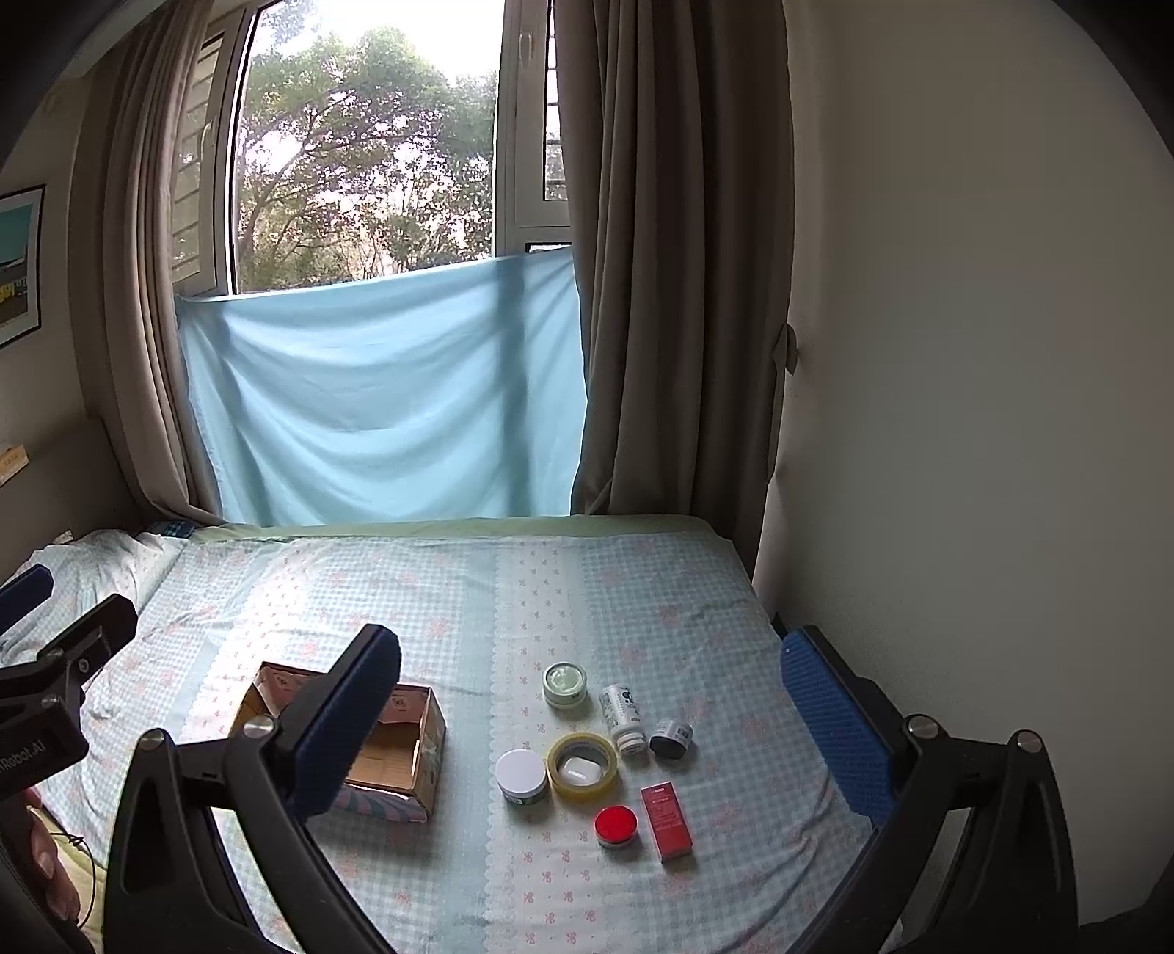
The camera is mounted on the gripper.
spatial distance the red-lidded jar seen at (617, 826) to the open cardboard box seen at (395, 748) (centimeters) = 34.7
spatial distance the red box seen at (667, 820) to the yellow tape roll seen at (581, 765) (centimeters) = 15.0
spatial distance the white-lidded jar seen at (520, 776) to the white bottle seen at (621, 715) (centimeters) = 17.2
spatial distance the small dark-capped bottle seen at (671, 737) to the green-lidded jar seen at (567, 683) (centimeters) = 18.2
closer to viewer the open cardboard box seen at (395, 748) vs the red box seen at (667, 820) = red box
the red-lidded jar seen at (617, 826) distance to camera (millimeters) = 451
